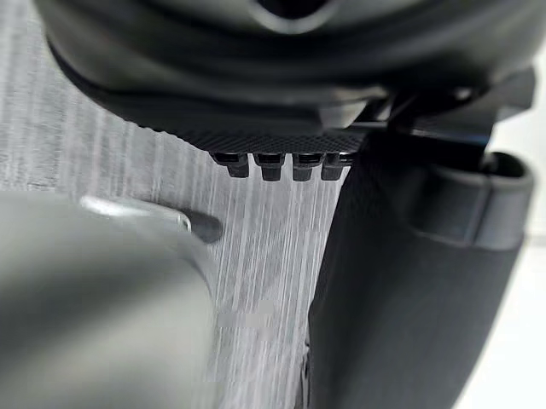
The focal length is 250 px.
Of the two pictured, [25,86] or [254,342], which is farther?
[254,342]

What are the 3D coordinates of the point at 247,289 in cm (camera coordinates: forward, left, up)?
(61.7, 8.8, -17.5)

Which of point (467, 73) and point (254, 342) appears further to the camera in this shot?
point (254, 342)

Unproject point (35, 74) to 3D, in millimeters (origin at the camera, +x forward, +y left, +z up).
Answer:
(444, 443, 255)

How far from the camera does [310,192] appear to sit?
0.661 m

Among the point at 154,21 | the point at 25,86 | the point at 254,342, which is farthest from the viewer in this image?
the point at 254,342

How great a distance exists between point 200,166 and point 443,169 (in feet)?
1.835

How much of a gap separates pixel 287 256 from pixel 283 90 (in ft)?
2.010

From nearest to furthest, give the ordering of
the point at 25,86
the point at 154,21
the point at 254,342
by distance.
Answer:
the point at 154,21 < the point at 25,86 < the point at 254,342

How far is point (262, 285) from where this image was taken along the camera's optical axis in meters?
0.631

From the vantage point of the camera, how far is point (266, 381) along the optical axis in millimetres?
653

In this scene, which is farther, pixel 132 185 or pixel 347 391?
pixel 132 185

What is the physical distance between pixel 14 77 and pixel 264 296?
64.6 centimetres

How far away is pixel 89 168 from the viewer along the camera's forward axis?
480 millimetres

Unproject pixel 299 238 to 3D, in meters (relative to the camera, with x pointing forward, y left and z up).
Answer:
(0.660, -0.041, -0.054)

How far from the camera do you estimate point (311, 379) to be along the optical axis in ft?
0.209

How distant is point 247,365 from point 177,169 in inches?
19.53

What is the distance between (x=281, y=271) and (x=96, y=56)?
0.623 meters

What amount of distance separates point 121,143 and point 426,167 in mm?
583

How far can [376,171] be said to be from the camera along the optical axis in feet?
0.164

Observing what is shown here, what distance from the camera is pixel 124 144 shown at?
19.64 inches

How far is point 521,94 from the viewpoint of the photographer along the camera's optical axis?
5.4 cm

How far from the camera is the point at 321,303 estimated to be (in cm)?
6.3
